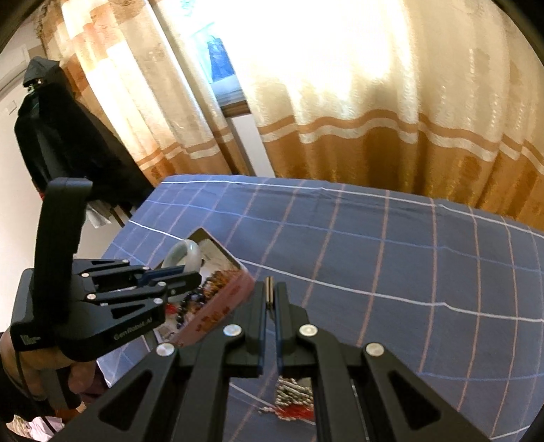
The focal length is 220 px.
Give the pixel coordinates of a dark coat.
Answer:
[62, 141]

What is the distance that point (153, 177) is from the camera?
112.7 cm

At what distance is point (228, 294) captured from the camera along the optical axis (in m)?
0.283

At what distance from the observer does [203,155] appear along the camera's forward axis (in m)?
0.865

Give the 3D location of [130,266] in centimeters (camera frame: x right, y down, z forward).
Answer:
(-13.4, 4.1, 16.8)

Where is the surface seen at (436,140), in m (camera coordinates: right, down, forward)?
(0.487, -0.248, 0.470)

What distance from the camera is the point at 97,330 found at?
7.9 centimetres

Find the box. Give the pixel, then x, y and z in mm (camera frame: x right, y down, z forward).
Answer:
[225, 300], at (-66, 111, 284)

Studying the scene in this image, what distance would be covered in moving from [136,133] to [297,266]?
1.127 m

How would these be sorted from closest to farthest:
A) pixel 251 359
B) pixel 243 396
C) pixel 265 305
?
1. pixel 251 359
2. pixel 265 305
3. pixel 243 396

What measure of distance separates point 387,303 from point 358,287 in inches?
1.93

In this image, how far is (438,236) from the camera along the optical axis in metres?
0.265

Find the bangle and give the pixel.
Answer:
(186, 252)

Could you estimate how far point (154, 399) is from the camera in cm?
3.7

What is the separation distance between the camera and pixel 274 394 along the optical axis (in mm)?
200

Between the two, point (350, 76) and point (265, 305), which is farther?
point (350, 76)

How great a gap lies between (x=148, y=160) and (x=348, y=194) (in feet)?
3.682

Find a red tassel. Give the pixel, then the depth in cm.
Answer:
(295,409), 16.9 cm

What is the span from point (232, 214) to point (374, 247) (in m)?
0.283

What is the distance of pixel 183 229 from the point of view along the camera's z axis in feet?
1.522

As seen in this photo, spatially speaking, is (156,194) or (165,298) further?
(156,194)
